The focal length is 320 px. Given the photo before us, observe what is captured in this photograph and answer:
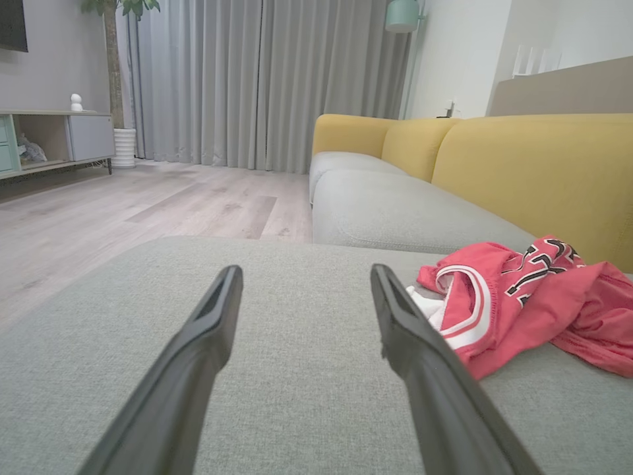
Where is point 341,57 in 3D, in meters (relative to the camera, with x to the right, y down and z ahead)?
(0.261, -1.921, 3.502)

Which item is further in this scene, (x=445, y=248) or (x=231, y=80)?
(x=231, y=80)

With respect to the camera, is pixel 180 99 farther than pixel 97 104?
Yes

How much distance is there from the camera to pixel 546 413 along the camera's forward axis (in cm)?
23.8

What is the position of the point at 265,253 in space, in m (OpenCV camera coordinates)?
(-0.076, 0.024, 0.478)

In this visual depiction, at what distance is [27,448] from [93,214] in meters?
1.888

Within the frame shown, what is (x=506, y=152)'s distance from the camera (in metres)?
1.134

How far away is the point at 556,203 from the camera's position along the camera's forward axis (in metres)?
0.868

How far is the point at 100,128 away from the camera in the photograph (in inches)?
98.64

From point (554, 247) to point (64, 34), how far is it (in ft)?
11.317

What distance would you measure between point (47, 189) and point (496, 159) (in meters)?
2.678

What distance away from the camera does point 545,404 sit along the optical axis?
24.6 centimetres

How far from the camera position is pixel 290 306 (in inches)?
13.30

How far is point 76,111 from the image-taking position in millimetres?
2240

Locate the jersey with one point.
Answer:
(543,303)

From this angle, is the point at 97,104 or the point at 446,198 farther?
the point at 97,104

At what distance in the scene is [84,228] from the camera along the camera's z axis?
4.978 feet

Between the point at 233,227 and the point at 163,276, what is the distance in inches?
54.48
